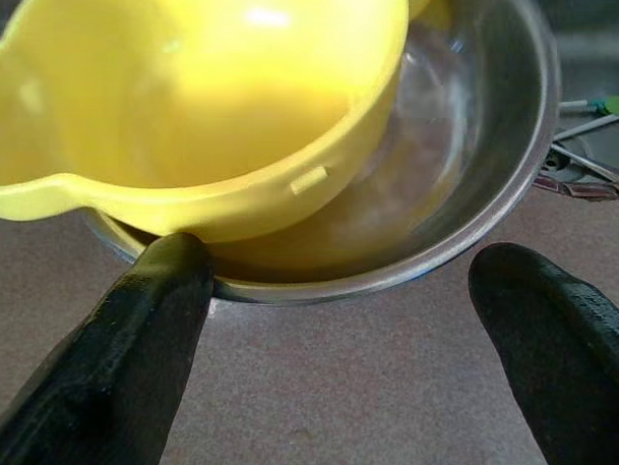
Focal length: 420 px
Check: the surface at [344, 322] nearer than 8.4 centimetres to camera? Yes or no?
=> no
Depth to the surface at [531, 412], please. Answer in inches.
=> 3 inches.
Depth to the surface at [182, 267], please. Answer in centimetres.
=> Depth: 8 centimetres.
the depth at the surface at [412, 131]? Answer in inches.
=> Depth: 6 inches.
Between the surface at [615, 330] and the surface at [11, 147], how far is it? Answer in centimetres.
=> Just about 14 centimetres.
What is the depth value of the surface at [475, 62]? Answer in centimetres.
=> 15 centimetres.
